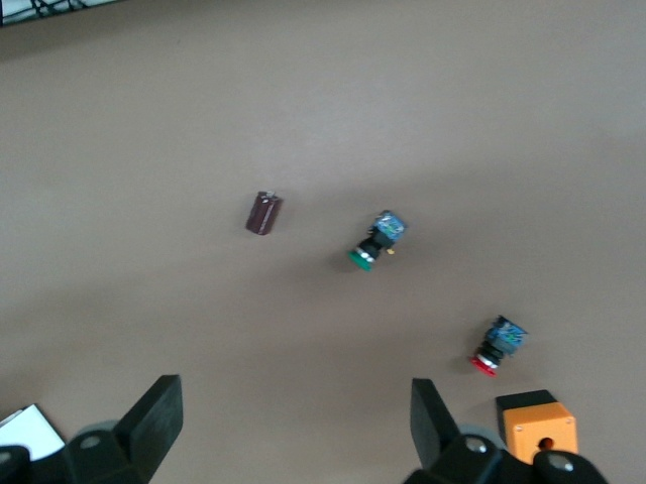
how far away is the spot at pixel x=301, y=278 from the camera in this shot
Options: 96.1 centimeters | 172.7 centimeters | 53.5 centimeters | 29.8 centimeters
53.5 centimeters
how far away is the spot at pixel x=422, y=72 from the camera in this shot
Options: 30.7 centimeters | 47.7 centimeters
47.7 centimeters
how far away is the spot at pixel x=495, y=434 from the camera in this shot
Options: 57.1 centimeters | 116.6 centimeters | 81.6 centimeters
57.1 centimeters
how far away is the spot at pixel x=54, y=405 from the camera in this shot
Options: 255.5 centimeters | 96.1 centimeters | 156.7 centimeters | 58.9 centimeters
58.9 centimeters
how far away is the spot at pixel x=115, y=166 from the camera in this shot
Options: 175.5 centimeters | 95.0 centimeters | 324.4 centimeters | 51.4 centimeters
51.4 centimeters
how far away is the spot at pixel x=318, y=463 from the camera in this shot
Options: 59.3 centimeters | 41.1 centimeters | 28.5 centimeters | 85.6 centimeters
59.3 centimeters
